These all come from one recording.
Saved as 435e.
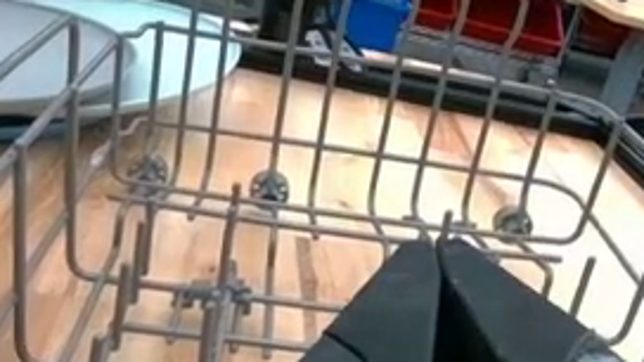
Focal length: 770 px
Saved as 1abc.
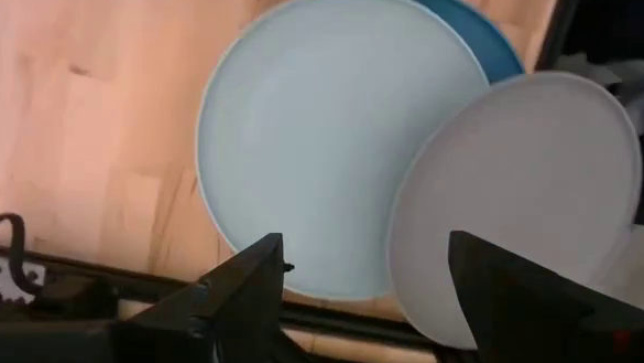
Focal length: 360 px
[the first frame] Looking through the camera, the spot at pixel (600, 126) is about 84.0 cm away.
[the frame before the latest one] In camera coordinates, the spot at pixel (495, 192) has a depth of 64.1 cm.
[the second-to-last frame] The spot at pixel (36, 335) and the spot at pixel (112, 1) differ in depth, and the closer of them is the spot at pixel (36, 335).
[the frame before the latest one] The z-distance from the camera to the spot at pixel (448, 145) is 71.7 cm.
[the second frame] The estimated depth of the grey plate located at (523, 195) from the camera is 33.8 cm.
